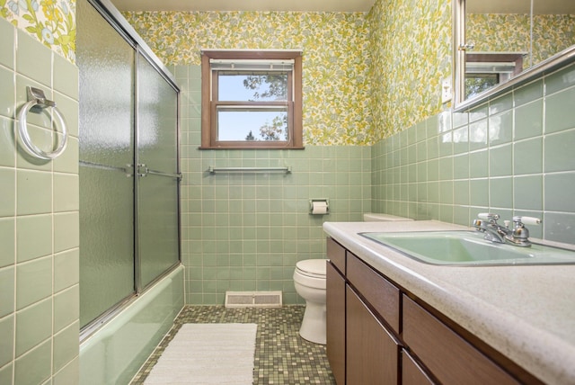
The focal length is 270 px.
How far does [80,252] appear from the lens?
3.67 ft

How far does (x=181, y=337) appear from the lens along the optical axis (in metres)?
1.82

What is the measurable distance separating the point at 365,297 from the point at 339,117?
1.81 meters

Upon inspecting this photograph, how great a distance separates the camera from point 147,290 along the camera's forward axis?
173cm

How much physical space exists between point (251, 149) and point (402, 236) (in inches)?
63.4

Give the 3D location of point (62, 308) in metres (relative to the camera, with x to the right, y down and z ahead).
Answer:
(-0.75, 0.38, 0.90)

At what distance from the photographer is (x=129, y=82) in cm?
157

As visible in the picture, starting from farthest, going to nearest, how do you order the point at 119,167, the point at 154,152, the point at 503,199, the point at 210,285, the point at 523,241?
1. the point at 210,285
2. the point at 154,152
3. the point at 119,167
4. the point at 503,199
5. the point at 523,241

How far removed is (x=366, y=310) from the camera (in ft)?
2.88

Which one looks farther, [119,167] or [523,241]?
[119,167]

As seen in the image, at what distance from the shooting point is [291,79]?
2457mm

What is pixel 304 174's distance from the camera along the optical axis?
238 cm

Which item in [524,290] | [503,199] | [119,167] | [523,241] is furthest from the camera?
[119,167]

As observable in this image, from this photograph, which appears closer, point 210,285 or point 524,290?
point 524,290

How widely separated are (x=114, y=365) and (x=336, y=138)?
211 cm

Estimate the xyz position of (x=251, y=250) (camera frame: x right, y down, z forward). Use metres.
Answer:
(-0.32, 0.50, 2.37)

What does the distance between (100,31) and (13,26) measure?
653mm

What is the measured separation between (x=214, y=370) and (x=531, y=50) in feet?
6.37

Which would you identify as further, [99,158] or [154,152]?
[154,152]

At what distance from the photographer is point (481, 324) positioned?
378mm

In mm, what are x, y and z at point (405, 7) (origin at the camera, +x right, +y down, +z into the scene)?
(754, -1178, 1738)

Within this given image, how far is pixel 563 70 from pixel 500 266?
633 mm

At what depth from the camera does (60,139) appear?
35.2 inches
